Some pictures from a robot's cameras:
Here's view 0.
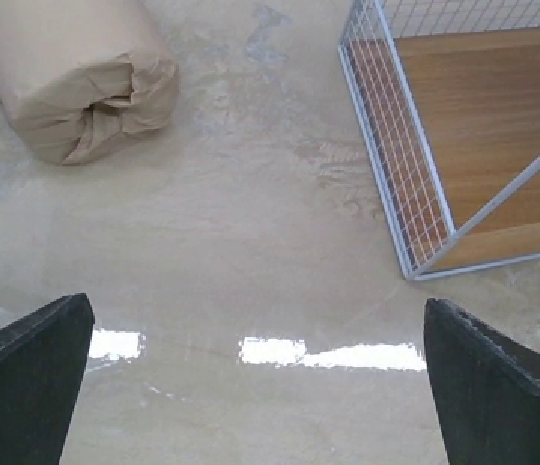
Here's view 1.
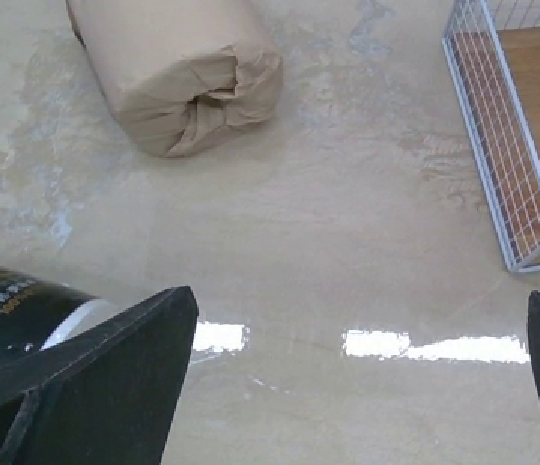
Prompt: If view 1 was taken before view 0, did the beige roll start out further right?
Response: yes

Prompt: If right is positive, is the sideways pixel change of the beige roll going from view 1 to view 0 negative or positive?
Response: negative

